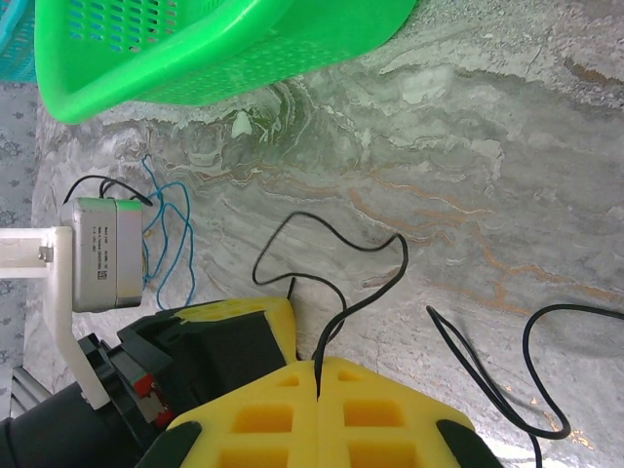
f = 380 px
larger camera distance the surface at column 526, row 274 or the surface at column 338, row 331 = the surface at column 338, row 331
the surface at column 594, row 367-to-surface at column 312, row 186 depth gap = 8.7 centimeters
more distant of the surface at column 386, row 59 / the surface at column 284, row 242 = the surface at column 284, row 242
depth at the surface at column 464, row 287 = 15.9 centimeters
